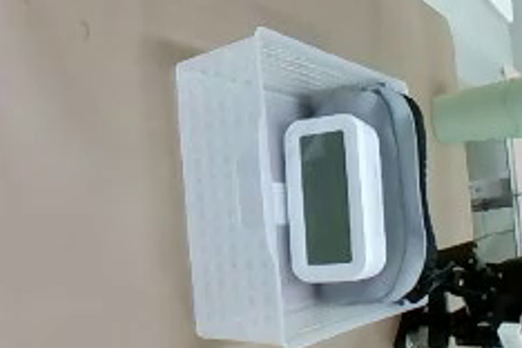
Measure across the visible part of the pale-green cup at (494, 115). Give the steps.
True span: about 7.6 cm
Edges: (491, 83), (497, 140)
Apparent span = sqrt((497 - 491)^2 + (140 - 83)^2) = 57 px
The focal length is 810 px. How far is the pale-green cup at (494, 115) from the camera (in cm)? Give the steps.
Depth = focal length * true span / apparent span = 810 * 7.6 / 57 = 108.0 cm
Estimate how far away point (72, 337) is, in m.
0.445
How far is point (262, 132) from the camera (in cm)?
51.4
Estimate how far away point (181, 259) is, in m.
0.548
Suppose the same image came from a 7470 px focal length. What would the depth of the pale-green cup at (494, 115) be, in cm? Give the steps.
Depth = focal length * true span / apparent span = 7470 * 7.6 / 57 = 996.0 cm
